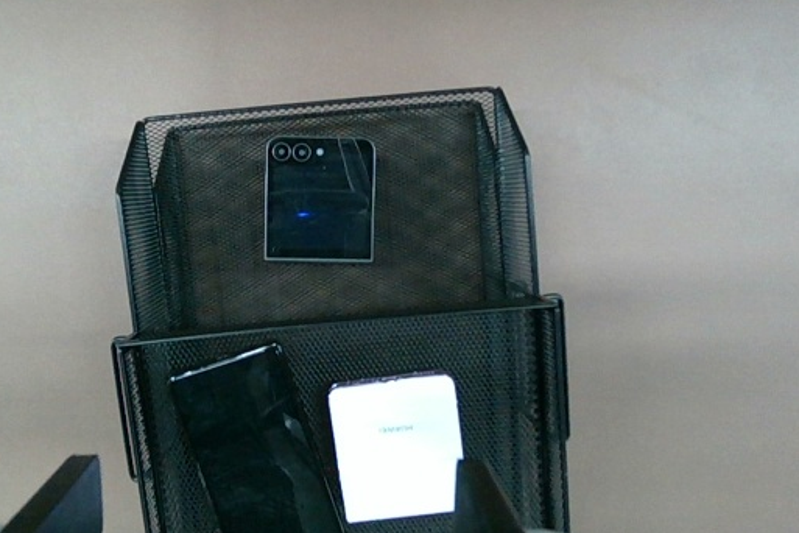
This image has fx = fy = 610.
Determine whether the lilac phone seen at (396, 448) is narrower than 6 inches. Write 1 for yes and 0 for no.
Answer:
1
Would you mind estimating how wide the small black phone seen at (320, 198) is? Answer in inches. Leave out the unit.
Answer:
2.8
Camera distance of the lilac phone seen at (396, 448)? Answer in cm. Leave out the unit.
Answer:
35.2
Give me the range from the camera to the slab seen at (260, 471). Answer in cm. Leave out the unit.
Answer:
35.8
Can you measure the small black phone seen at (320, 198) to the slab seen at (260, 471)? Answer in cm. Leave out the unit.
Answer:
17.4
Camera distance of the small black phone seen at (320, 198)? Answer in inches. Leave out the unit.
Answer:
15.7
